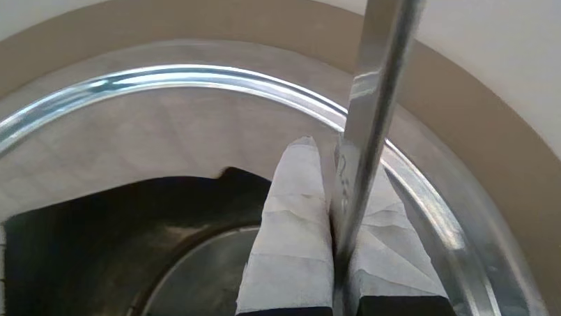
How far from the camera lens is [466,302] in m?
0.134

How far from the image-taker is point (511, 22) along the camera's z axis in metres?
0.167

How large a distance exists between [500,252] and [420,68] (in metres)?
0.069

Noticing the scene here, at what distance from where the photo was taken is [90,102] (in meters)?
0.178

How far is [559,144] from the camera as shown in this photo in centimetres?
14.7

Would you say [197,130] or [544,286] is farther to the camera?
[197,130]

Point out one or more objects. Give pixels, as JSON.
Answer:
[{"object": "slim utensil handle", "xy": [389, 24]}, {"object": "countertop well", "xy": [118, 296]}]

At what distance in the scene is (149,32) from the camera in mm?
188

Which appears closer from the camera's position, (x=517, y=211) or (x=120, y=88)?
(x=517, y=211)

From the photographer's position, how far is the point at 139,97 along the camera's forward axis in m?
0.175

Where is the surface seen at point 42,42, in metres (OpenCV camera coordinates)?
(-0.102, -0.049, 0.197)

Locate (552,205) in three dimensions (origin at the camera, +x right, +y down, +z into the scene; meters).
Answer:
(0.085, 0.015, 0.139)

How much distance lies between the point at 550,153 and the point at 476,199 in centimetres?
3.0

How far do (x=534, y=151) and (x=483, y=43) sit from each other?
44 mm

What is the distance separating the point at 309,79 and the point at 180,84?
0.049 metres

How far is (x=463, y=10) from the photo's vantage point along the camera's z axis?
6.74 inches

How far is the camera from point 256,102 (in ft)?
0.547
